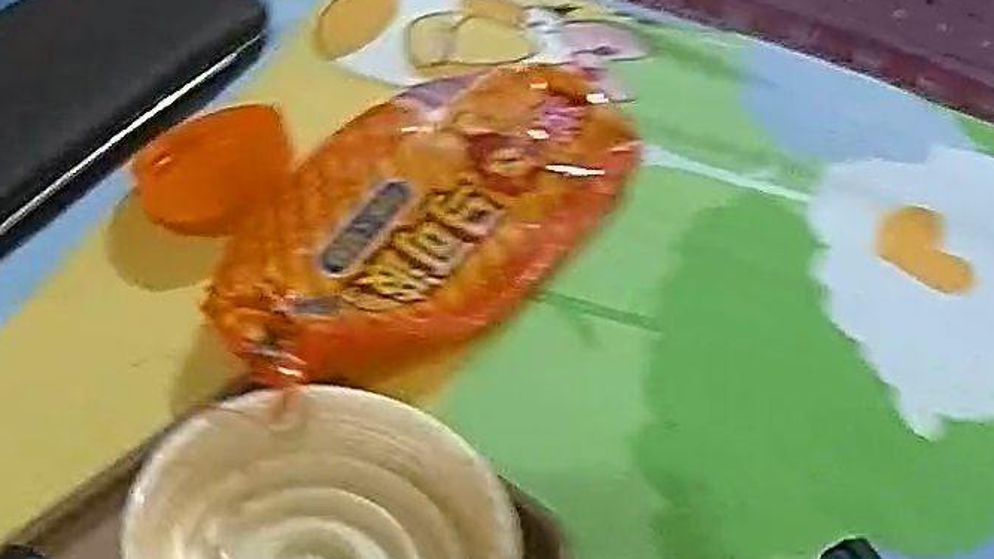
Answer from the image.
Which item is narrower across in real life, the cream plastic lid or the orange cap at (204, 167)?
The orange cap
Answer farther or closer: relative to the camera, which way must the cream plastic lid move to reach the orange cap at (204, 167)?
Farther
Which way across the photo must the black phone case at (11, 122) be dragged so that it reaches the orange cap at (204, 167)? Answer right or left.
Right
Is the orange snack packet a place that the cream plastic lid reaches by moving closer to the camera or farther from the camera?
Farther
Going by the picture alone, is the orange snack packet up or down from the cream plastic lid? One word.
Up
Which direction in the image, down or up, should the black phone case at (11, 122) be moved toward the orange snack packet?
Down
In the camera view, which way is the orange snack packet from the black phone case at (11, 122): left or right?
Right
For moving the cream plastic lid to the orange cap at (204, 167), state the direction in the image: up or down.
Up
